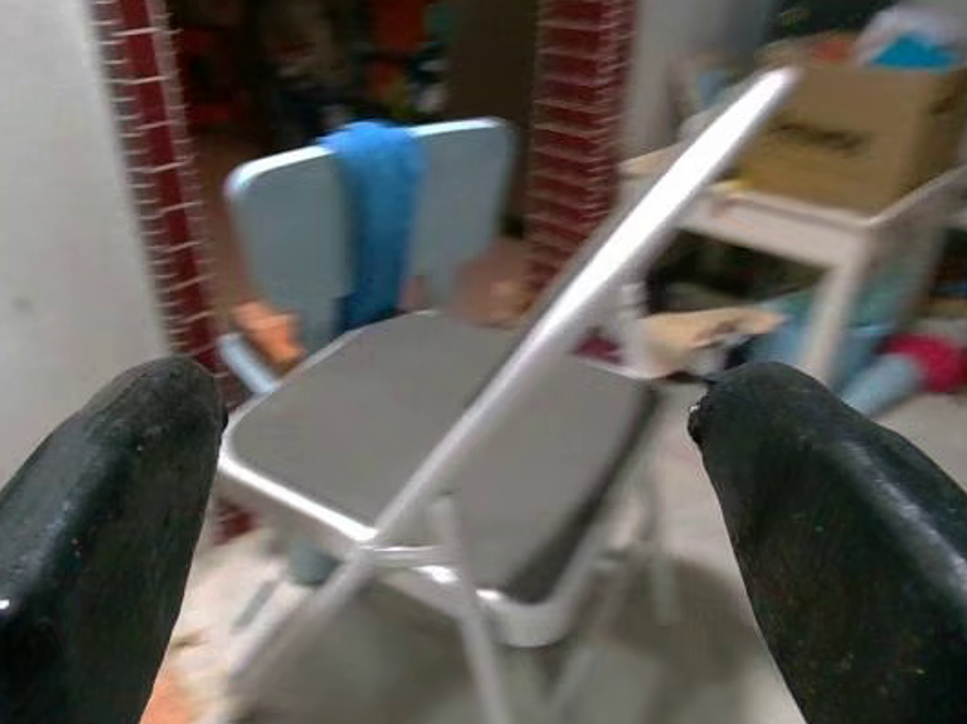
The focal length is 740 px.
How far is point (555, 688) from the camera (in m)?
0.938
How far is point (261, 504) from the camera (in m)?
0.701
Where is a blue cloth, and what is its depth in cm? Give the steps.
Pixel: (376, 199)
Endpoints: (368, 120), (386, 318)
Size in pixels = √((386 - 368)² + (318 - 120)²) = 199 px
True size ≈ 24.3 cm
Depth = focal length × true size / size in pixels = 740 × 24.3 / 199 = 90.4 cm
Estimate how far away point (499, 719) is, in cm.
61.0
